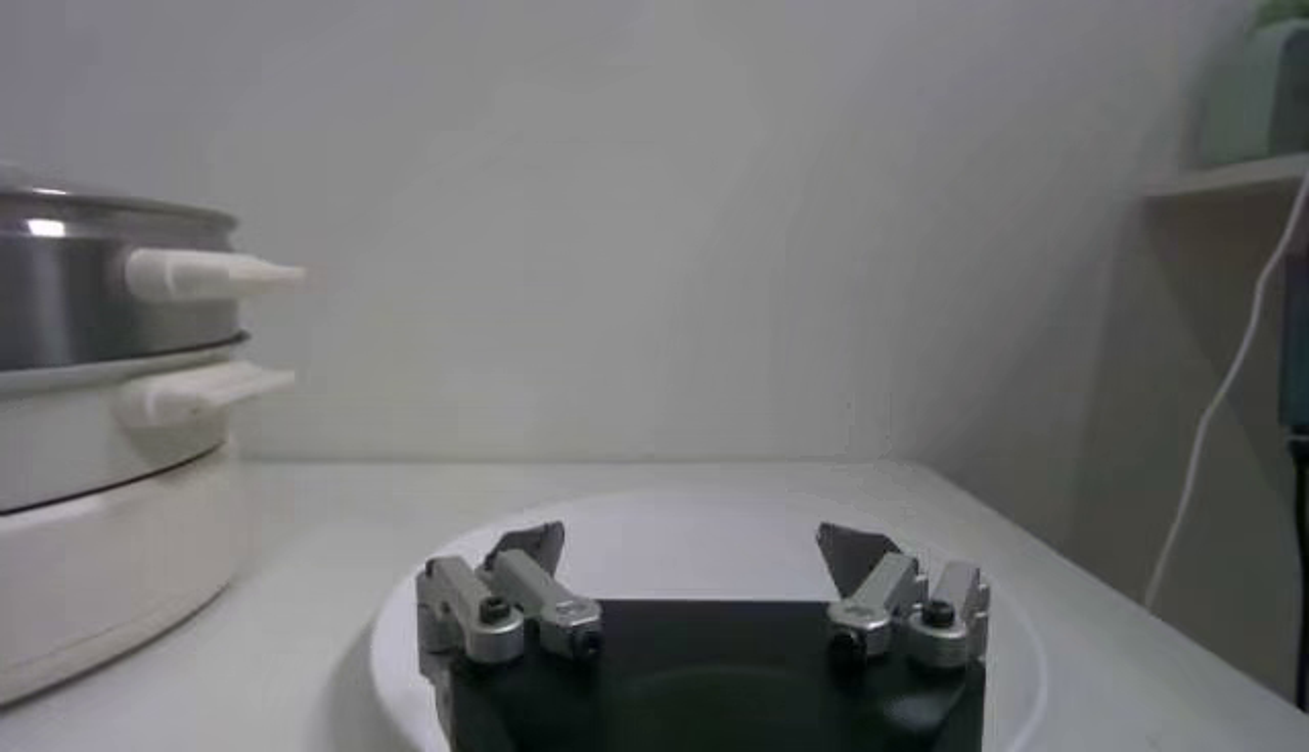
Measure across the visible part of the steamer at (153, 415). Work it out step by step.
Real span ≈ 21.9 cm
Opposite edges: (153, 201), (153, 638)
Apparent span = 638 - 201 = 437 px
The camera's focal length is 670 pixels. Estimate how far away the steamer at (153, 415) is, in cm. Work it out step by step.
Depth = focal length · real span / apparent span = 670 · 21.9 / 437 = 33.6 cm
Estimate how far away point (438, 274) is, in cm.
64.6
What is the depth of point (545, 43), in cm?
61.4
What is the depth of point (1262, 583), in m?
0.756
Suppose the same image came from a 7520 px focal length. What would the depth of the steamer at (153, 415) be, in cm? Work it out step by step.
Depth = focal length · real span / apparent span = 7520 · 21.9 / 437 = 376.9 cm
